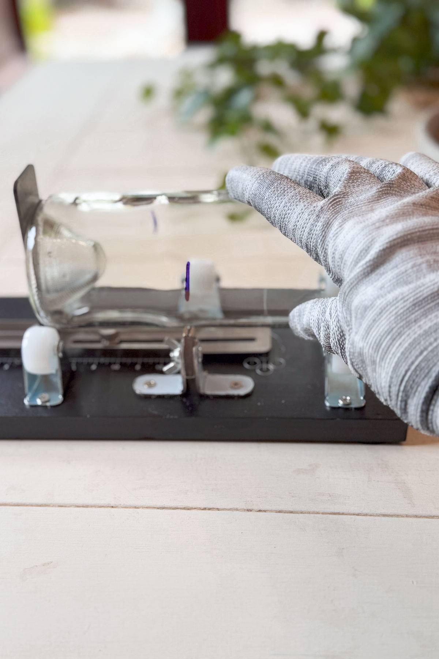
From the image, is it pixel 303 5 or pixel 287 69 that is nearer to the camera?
pixel 287 69

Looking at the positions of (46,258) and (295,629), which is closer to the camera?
(295,629)

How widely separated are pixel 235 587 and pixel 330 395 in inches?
5.4

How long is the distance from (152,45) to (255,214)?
1289mm

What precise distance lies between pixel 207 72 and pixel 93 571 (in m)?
0.97

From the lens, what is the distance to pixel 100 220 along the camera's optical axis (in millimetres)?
455

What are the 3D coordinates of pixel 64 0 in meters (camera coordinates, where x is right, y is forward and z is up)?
(-0.39, 1.66, 0.82)

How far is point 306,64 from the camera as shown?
1145mm

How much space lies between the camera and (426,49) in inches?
44.7

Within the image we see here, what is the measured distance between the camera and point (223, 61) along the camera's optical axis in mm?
1111

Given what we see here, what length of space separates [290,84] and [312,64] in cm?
5

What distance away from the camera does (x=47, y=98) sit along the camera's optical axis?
3.63 ft

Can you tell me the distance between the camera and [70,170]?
0.85 metres

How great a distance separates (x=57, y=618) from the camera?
12.3 inches

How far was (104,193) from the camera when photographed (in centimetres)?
45

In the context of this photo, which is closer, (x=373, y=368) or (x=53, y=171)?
(x=373, y=368)

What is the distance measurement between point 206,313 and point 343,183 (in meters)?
0.16

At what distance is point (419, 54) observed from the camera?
1140 mm

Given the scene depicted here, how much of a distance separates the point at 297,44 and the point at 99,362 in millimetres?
873

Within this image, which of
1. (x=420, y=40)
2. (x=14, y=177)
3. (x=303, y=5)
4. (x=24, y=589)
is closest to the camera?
(x=24, y=589)

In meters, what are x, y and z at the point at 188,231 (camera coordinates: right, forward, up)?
(-0.02, 0.47, 0.07)

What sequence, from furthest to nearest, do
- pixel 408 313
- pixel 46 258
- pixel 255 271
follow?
pixel 255 271, pixel 46 258, pixel 408 313

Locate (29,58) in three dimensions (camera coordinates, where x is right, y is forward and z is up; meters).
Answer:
(-0.45, 1.55, 0.63)
